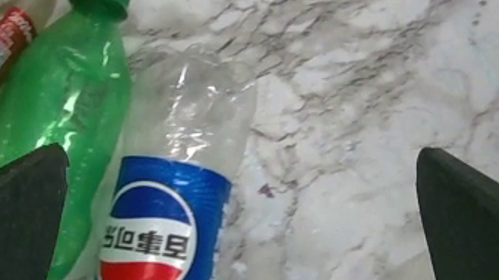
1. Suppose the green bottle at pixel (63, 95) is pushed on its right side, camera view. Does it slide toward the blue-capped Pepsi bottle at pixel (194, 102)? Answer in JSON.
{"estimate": "no"}
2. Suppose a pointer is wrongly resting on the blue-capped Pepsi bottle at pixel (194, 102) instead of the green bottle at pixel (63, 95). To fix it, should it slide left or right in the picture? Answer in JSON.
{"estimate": "left"}
